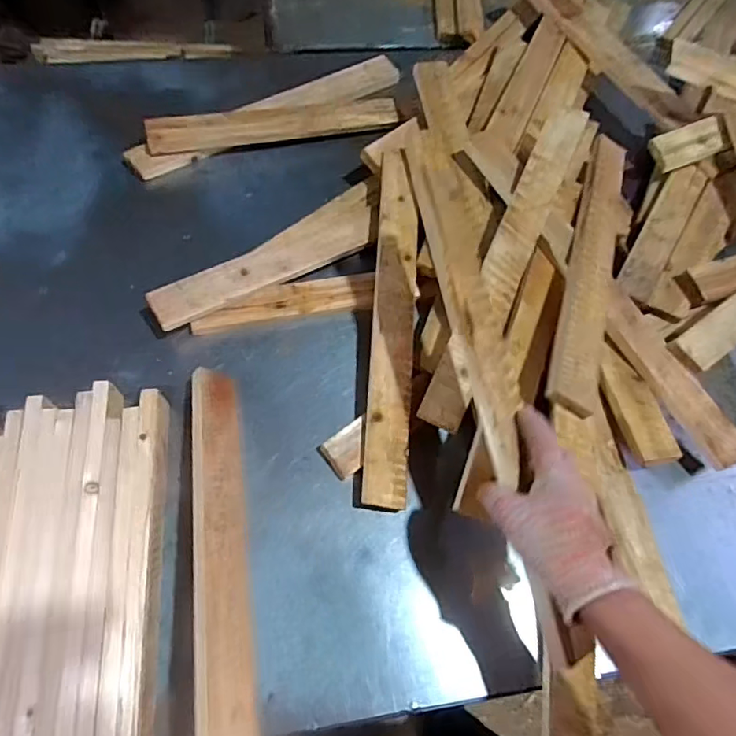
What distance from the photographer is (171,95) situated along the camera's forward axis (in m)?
0.901

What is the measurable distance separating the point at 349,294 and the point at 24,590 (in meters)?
0.497

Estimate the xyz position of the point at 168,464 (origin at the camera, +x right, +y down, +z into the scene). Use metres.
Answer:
(-0.232, 0.112, 0.612)

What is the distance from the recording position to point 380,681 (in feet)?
1.755

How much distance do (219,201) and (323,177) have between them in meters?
0.177

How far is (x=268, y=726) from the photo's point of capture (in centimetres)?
49.7

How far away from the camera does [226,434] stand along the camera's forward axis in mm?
596

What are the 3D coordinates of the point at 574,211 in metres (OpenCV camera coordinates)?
(0.283, -0.213, 0.760)

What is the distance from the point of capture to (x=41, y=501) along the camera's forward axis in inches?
21.41

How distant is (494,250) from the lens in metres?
0.682

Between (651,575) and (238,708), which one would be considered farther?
(651,575)

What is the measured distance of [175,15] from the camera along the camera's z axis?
222.4 centimetres

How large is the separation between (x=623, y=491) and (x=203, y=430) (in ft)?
1.610

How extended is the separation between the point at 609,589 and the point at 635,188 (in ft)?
2.694

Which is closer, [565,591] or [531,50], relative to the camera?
[565,591]

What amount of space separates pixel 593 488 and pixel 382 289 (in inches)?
13.86

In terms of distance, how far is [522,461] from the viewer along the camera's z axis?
50.2 cm

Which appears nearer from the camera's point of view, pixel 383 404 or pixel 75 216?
pixel 383 404

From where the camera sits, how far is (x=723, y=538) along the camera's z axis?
26.37 inches

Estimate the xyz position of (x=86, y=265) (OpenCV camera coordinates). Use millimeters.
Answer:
(-388, -139, 742)

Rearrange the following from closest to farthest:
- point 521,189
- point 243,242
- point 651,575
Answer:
point 651,575 → point 521,189 → point 243,242

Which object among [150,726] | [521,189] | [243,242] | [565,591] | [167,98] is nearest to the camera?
[565,591]

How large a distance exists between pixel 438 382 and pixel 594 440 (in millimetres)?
203
